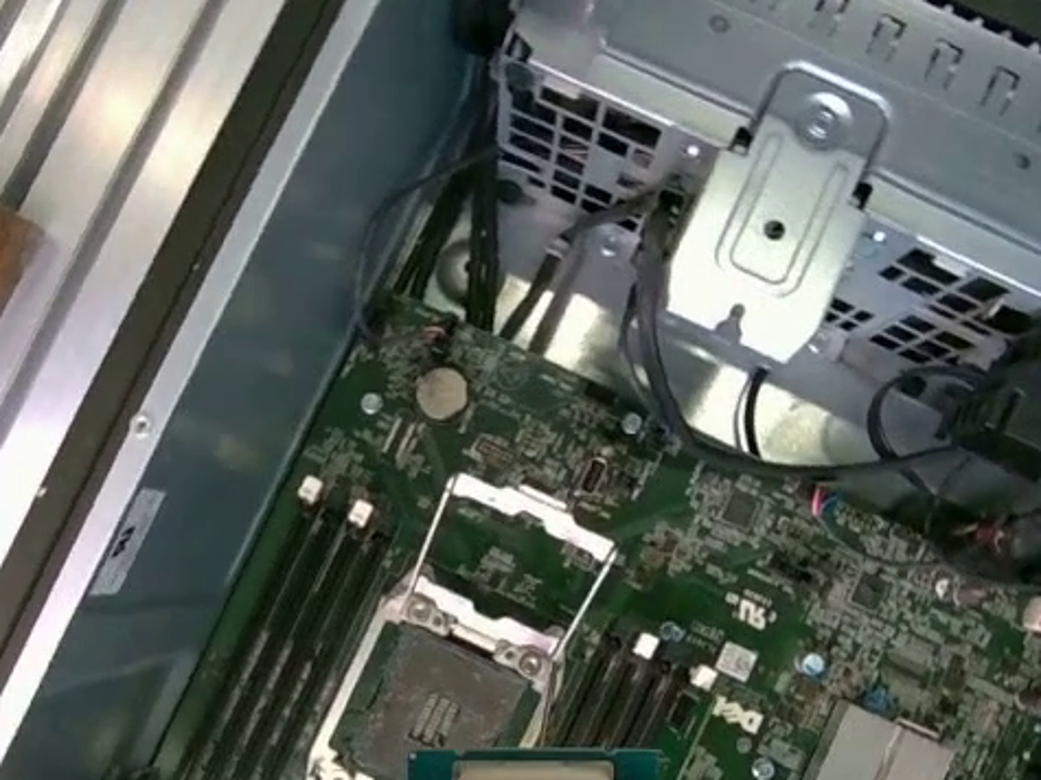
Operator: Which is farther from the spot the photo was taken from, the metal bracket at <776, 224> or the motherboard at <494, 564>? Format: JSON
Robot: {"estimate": "motherboard"}
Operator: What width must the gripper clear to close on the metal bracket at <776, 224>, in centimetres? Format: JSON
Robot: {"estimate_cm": 4.6}
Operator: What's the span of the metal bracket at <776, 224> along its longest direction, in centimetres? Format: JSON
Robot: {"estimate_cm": 8.3}
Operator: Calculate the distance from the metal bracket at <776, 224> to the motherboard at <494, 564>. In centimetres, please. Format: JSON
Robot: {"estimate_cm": 15.4}
